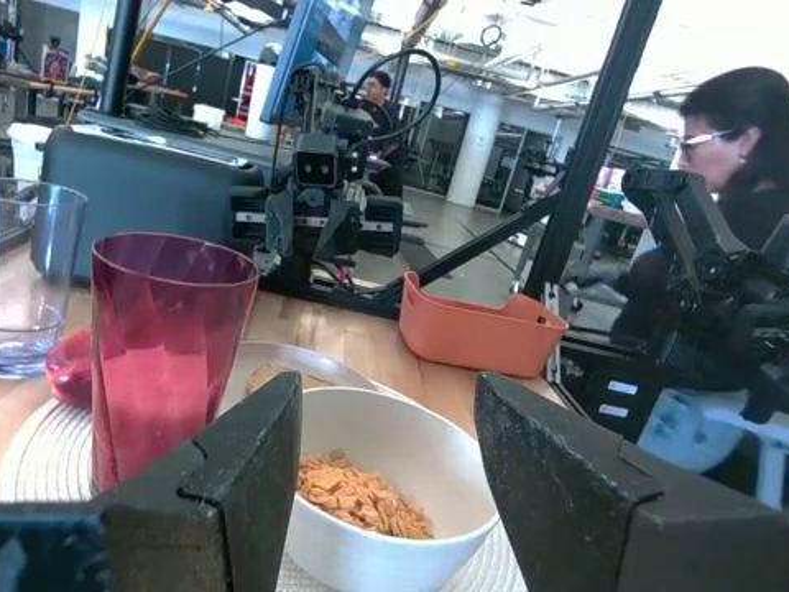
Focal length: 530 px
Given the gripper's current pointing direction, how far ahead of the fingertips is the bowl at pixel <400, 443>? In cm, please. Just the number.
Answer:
22.1
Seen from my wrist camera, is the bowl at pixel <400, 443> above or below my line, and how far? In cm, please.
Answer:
16.6 down
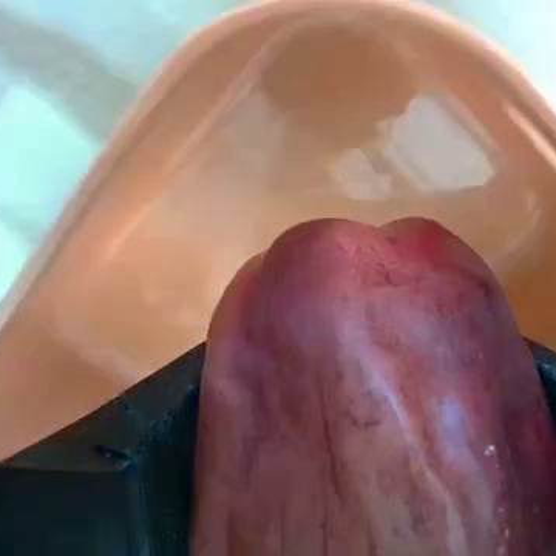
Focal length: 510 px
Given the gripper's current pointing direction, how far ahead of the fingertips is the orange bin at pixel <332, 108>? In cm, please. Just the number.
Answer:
6.5
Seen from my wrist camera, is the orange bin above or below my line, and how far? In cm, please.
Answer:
5.0 up
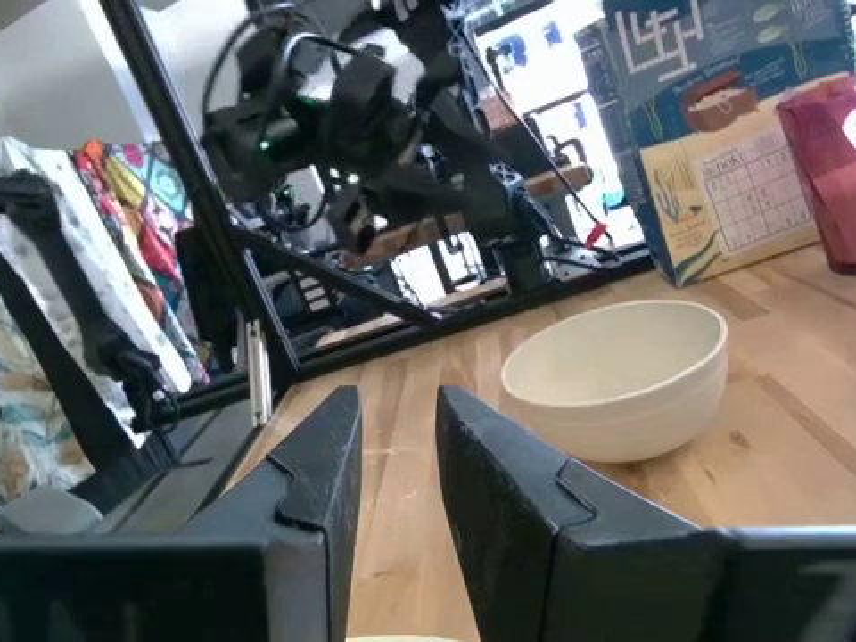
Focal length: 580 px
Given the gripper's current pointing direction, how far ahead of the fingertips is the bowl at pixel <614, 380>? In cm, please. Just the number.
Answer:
31.2
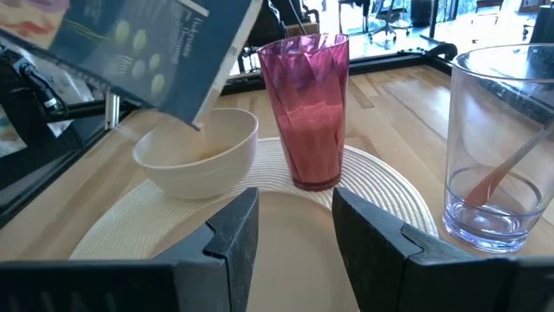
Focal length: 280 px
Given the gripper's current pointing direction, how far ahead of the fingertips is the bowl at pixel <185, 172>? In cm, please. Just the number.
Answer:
16.0
